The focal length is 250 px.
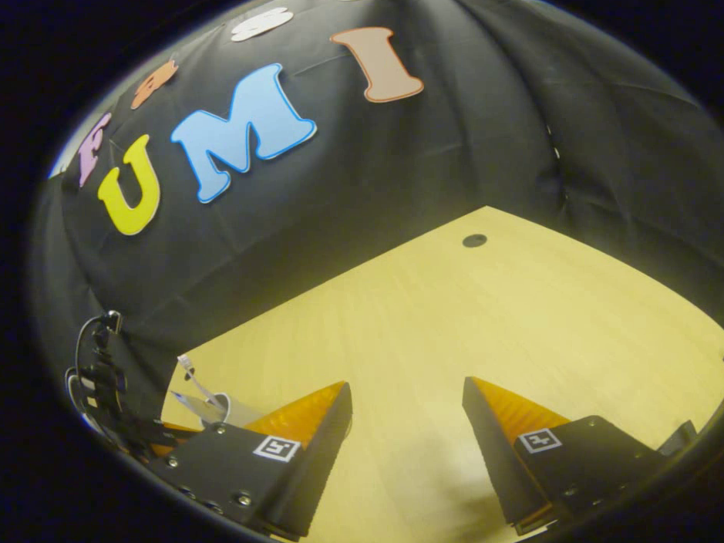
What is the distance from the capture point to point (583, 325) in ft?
0.697

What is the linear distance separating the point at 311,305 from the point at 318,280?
0.353 feet

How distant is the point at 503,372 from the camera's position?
23.1 cm

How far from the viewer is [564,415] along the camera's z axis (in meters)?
0.144

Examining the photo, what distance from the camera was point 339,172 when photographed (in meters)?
0.544

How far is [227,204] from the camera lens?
0.545 m

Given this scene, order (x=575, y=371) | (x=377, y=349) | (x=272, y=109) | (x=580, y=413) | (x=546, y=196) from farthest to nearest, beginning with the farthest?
(x=546, y=196) > (x=272, y=109) > (x=377, y=349) > (x=575, y=371) > (x=580, y=413)

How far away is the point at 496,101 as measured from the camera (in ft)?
1.409

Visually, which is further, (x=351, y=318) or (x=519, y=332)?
(x=351, y=318)

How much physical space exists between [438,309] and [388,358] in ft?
0.392

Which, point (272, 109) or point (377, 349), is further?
point (272, 109)

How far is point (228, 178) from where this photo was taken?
0.515 meters

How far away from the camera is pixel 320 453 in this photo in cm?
7.9

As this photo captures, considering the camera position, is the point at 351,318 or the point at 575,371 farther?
the point at 351,318

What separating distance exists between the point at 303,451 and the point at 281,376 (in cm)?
37.6

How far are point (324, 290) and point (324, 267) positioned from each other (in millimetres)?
74

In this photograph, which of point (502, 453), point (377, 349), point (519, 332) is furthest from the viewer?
point (377, 349)

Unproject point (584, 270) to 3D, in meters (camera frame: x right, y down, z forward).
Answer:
(0.348, -0.006, 0.276)

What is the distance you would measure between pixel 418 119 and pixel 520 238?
40.5 centimetres

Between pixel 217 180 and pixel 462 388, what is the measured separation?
69.0cm

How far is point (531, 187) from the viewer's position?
0.539 m

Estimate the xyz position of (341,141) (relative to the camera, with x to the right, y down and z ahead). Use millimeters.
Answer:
(-58, -340, 505)

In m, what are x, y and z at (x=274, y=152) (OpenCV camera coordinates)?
(-0.217, -0.314, 0.498)
